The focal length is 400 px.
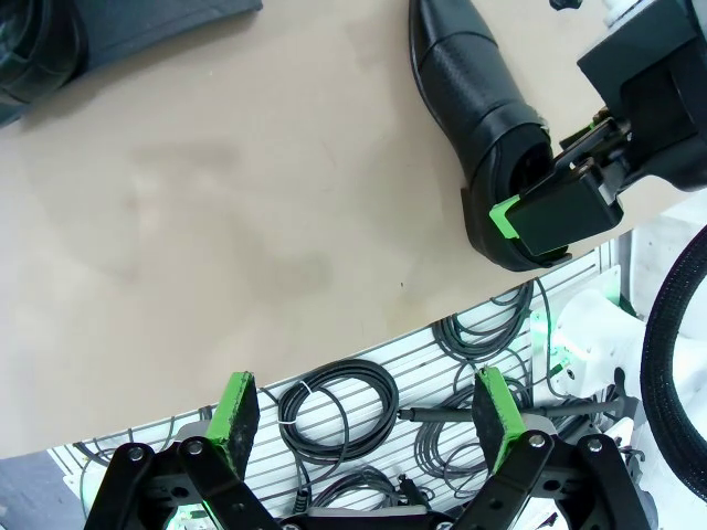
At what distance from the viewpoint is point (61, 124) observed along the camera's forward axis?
252 mm

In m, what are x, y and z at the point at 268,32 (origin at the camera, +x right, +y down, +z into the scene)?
(-0.068, -0.193, 0.281)

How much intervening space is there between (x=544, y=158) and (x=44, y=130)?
407mm

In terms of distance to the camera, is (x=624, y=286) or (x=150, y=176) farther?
(x=624, y=286)

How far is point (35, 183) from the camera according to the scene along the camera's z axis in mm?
258

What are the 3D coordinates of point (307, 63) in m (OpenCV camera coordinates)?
(-0.037, -0.169, 0.296)

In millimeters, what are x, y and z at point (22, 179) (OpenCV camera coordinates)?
(-284, -78, 253)

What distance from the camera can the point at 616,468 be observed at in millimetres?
75

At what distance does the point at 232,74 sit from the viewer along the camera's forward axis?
0.28 metres

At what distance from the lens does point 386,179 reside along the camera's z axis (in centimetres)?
34.2

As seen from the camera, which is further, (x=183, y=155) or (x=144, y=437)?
(x=144, y=437)

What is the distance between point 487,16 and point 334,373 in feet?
1.56

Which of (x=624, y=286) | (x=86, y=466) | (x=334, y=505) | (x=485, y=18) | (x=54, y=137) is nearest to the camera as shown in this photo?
(x=54, y=137)

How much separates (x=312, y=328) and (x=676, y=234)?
172.5cm

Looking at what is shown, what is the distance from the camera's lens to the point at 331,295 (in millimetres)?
359

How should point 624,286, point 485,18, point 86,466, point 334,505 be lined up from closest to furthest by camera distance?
point 485,18
point 86,466
point 334,505
point 624,286

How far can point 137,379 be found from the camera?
0.33 metres

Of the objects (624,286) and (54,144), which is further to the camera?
(624,286)

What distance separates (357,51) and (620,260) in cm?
194.1

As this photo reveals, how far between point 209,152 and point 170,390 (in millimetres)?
221

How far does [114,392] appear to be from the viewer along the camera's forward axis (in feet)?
1.07

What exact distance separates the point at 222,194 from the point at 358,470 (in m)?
0.51

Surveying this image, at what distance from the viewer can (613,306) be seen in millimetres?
592
